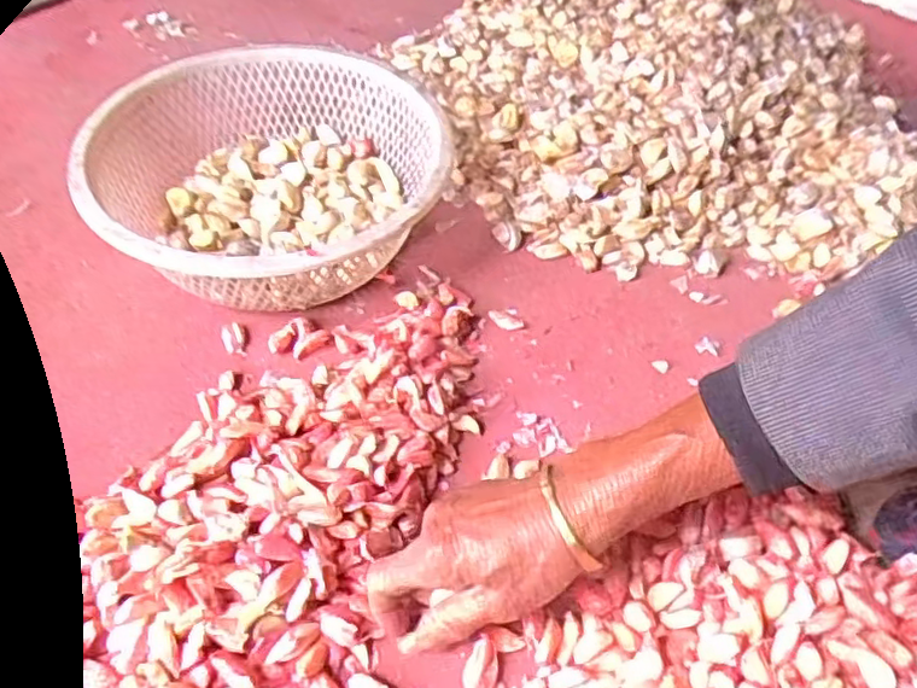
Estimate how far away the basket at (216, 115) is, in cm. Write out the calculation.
Edge pixels: (67, 178), (449, 178)
Physical size: about 31.1 cm
Size in pixels = 449 - 67 = 382 px
Focal length: about 750 px
Depth = focal length * physical size / size in pixels = 750 * 31.1 / 382 = 61.1 cm
